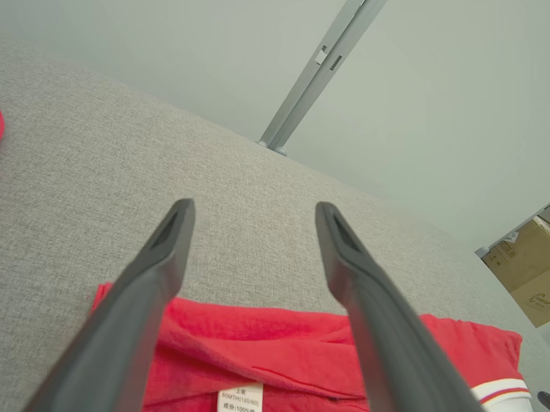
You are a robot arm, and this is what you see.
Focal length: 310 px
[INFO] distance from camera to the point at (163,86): 590mm
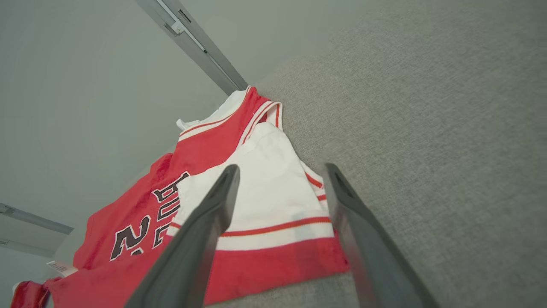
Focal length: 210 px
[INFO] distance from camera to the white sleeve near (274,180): 172mm
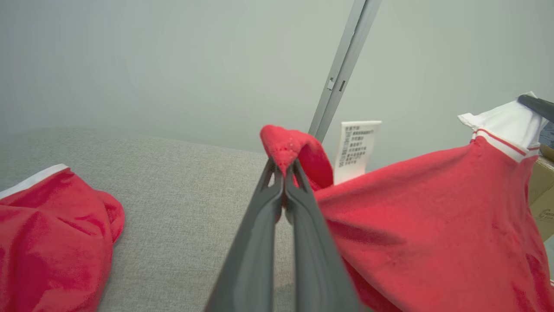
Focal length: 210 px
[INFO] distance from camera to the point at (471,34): 597mm
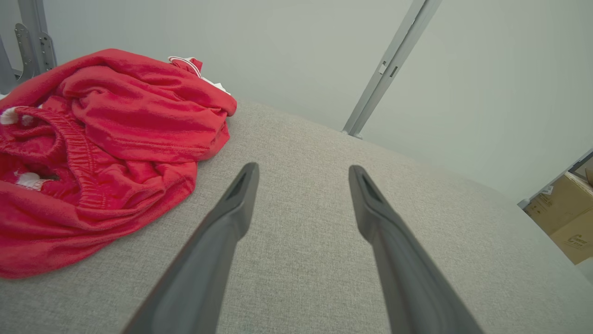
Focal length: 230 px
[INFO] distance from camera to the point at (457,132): 793mm
